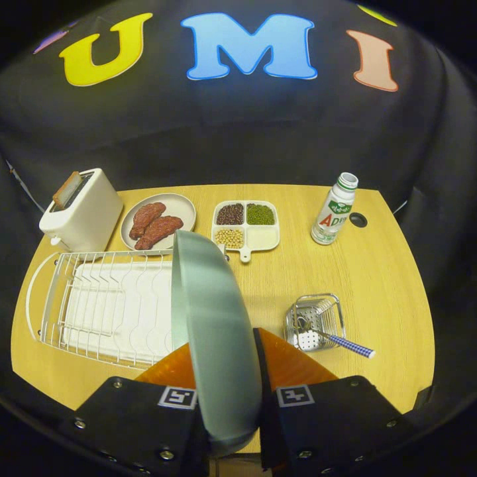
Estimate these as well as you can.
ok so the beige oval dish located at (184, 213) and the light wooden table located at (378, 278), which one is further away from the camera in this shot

beige oval dish

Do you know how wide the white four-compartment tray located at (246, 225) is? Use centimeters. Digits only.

15.6

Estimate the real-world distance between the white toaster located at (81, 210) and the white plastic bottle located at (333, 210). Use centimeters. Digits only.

51.9

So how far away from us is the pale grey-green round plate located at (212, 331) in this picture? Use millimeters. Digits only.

80

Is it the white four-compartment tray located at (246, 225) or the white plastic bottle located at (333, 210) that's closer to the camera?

white plastic bottle

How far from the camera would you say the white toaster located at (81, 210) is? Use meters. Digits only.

0.368

